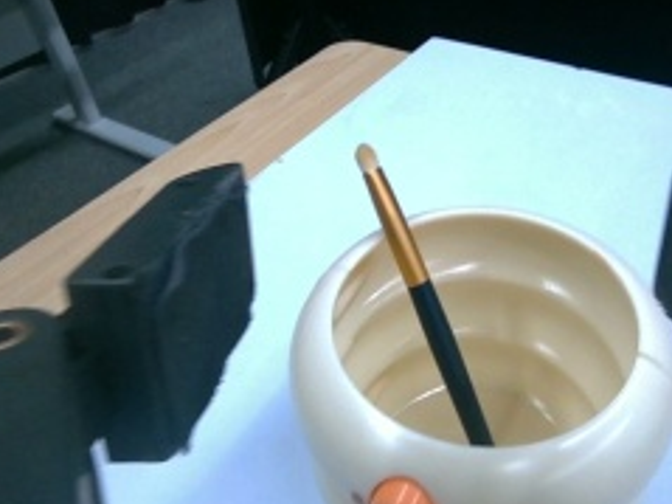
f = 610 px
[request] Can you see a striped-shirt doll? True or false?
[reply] False.
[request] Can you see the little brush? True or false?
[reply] True.
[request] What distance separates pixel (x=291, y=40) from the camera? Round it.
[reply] Around 140 cm.
